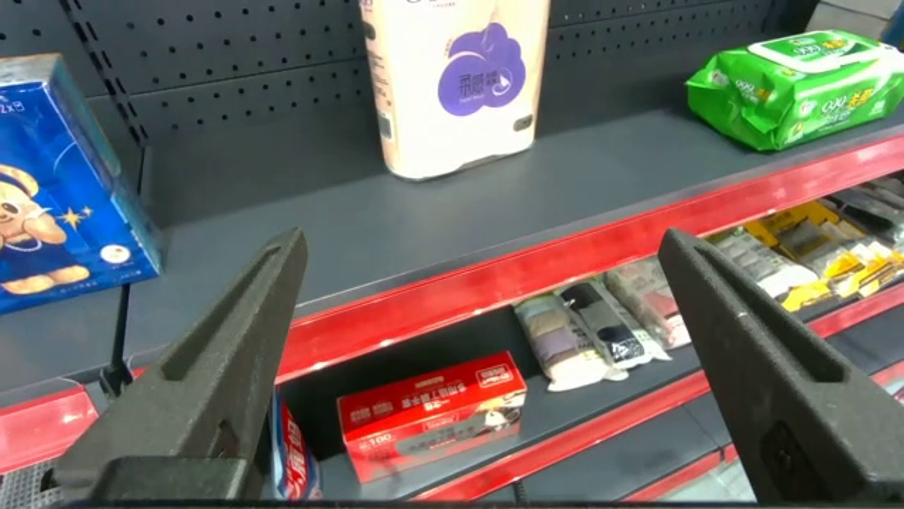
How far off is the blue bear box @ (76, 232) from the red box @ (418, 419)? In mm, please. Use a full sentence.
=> Taking depth into account, the red box @ (418, 419) and the blue bear box @ (76, 232) are 410 mm apart.
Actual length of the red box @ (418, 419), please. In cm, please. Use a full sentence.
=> The span of the red box @ (418, 419) along its longest direction is 24.1 cm.
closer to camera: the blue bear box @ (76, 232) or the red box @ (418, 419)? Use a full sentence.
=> Of the two, the blue bear box @ (76, 232) and the red box @ (418, 419), the one nearest the camera is the blue bear box.
